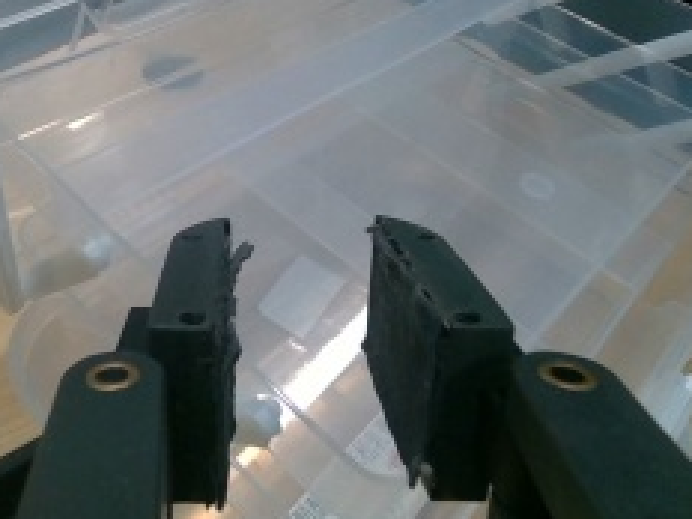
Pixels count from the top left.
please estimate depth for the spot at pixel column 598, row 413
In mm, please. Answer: That's 69 mm.
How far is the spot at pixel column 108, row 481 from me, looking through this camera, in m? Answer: Depth: 0.054 m.
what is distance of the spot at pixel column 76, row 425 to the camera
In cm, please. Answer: It's about 6.0 cm away.
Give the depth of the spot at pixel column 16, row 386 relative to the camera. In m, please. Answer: 0.301 m from the camera.
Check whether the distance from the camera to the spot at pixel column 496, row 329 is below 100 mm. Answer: Yes
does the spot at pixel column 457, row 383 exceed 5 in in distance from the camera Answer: No
